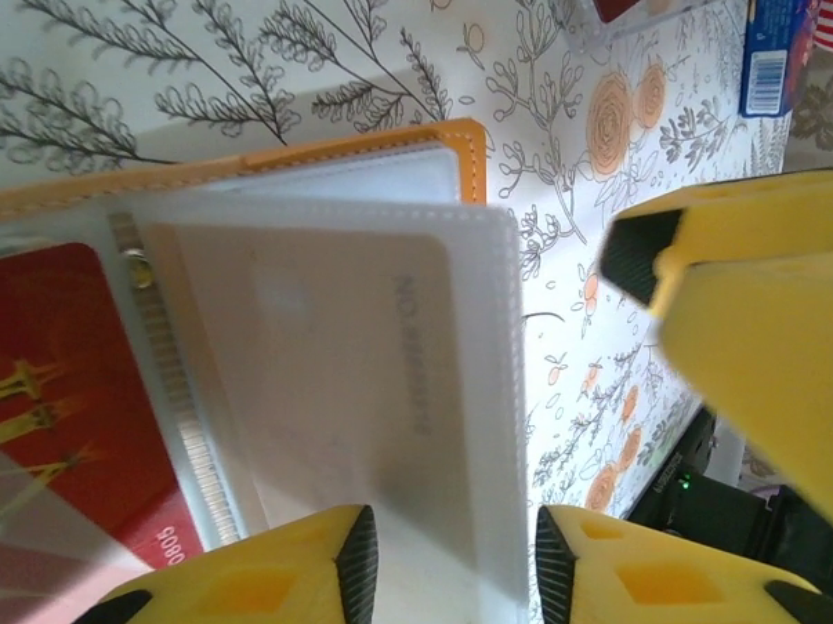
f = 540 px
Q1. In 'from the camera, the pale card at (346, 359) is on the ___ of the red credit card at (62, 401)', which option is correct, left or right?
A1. right

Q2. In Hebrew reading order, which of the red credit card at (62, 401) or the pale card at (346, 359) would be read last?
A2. the red credit card

